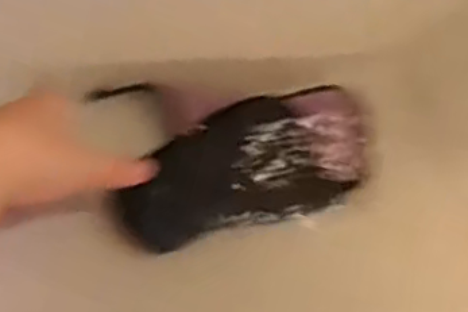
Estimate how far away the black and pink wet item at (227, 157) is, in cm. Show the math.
Opposite edges: (110, 195), (371, 141)
Physical size ≈ 20.3 cm
Apparent size = √((371 − 110)² + (195 − 141)²) = 267 px
Focal length ≈ 790 px
Distance from the camera = focal length × physical size ÷ apparent size = 790 × 20.3 ÷ 267 = 60.1 cm
